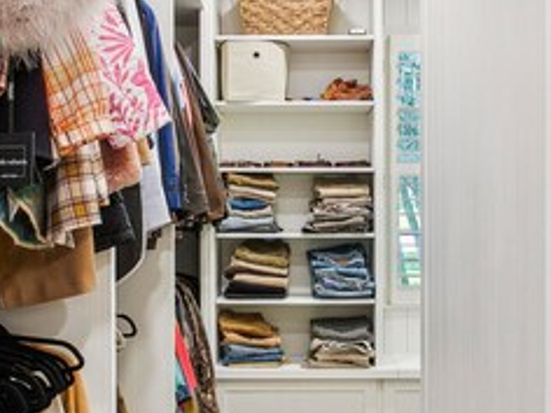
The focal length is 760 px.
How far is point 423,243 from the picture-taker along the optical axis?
7.86 ft

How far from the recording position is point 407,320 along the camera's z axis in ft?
11.7

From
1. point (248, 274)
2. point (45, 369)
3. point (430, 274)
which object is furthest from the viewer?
point (248, 274)

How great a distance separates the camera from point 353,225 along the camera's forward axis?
345 cm

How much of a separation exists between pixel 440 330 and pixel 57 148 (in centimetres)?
125

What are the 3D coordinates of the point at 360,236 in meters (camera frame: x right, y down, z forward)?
(0.39, 0.14, 3.41)

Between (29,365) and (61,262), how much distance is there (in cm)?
20

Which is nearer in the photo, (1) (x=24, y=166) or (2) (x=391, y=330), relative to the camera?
(1) (x=24, y=166)

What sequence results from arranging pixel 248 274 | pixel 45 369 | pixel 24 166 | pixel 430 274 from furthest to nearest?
pixel 248 274 → pixel 430 274 → pixel 45 369 → pixel 24 166

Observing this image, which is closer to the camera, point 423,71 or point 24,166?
point 24,166

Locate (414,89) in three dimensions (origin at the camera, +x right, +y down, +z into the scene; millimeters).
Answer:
(661, -548, 3598)

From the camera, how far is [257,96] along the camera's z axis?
343cm

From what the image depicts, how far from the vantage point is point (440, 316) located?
2.11 m

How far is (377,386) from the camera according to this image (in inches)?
130

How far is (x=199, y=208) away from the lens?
236 centimetres

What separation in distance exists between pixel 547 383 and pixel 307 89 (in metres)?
2.73

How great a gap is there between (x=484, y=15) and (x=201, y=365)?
6.58 feet

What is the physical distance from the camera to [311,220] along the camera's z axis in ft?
11.6

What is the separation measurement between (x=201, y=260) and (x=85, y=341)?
68.6 inches

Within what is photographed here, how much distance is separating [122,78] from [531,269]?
0.79 meters

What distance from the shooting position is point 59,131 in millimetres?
1276

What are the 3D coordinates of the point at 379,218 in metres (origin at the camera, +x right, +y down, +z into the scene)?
(0.47, 0.06, 3.43)
